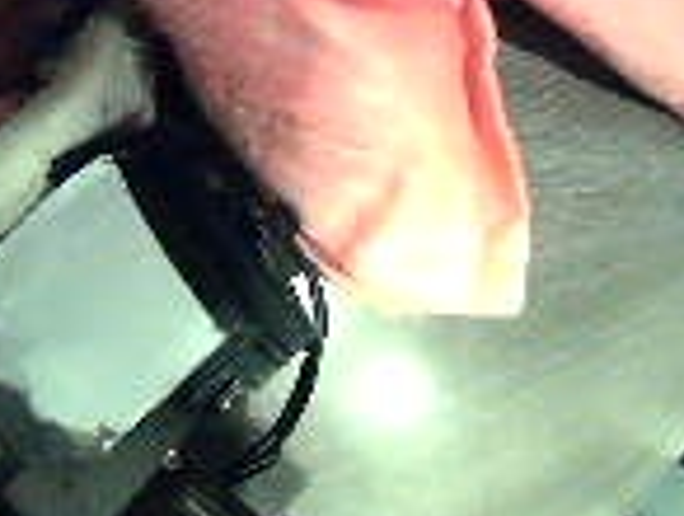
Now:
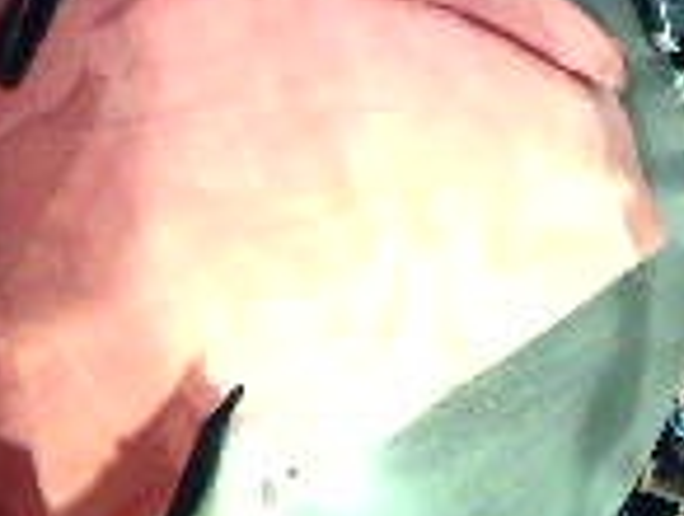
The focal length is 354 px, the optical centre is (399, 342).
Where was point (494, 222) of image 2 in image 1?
out of view
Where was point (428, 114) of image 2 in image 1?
out of view
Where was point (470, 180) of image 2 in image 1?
out of view
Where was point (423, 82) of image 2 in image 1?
out of view
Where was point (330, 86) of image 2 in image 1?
out of view
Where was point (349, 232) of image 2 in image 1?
out of view
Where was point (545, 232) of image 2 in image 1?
out of view
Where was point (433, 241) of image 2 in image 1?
out of view
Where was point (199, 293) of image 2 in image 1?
out of view
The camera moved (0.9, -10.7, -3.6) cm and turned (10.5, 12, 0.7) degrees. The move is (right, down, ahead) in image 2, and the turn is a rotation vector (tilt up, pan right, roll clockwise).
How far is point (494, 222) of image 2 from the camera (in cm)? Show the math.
In image 1: out of view, so can't triangulate
Depth: about 15.1 cm
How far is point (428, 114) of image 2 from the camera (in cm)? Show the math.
In image 1: out of view, so can't triangulate
Depth: about 12.1 cm
